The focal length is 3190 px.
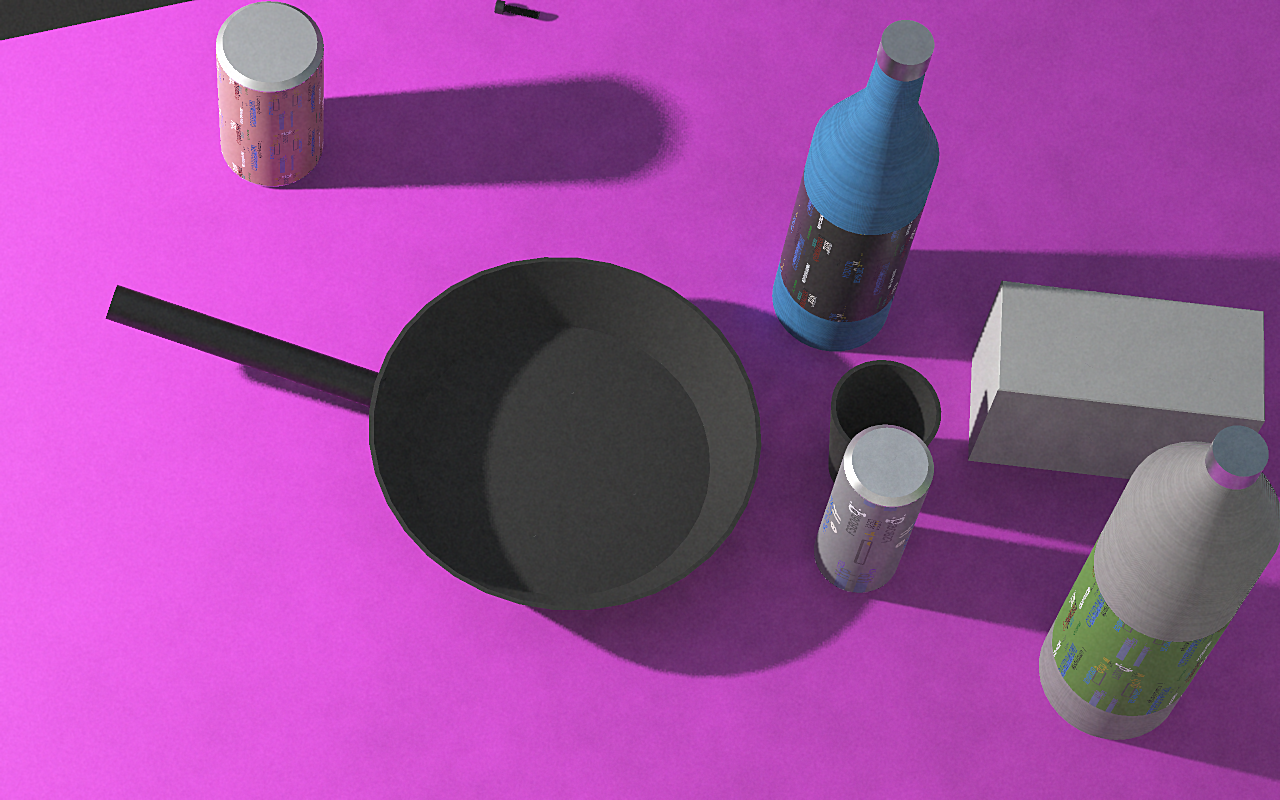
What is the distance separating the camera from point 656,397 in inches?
78.94

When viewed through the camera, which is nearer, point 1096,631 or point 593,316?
point 1096,631

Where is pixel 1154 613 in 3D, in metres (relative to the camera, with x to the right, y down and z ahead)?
(0.285, 0.118, 1.770)

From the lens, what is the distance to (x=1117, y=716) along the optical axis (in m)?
1.899

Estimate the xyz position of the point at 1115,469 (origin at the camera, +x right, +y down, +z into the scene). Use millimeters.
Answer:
(298, 44, 2003)

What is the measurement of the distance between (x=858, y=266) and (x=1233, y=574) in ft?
1.094

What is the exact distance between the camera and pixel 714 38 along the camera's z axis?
2.135 metres

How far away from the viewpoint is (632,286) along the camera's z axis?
2.000 metres

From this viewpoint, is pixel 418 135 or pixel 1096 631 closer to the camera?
pixel 1096 631

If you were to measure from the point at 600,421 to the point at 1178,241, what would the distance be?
40.9cm

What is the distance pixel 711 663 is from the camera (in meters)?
1.931

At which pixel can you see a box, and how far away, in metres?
(1108, 378), 1.931 metres

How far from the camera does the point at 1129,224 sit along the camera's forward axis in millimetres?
2099

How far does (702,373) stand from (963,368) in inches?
6.81

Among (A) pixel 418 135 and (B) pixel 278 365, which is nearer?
(B) pixel 278 365

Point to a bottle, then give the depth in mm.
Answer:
(1161, 584), 1739 mm

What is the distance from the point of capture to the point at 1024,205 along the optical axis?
82.60 inches

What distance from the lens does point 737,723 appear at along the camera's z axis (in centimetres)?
191.6

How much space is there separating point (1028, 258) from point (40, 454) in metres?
0.645
